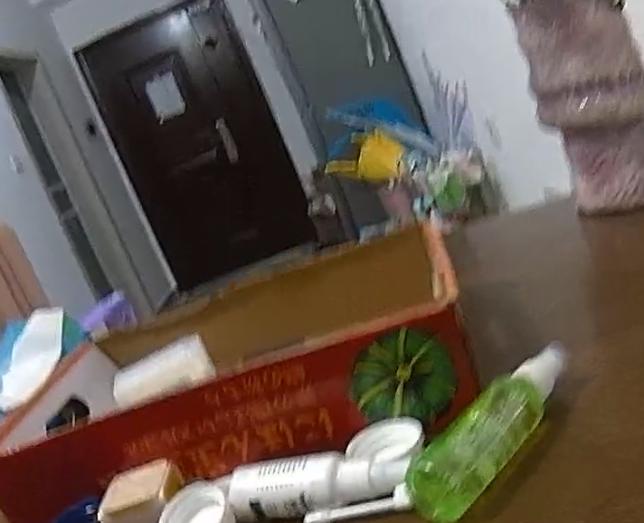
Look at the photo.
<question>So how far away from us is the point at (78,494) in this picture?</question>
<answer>around 0.39 m</answer>
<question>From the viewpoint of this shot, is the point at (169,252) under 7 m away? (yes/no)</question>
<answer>yes</answer>
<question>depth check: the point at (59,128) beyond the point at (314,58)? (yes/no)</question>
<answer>yes</answer>
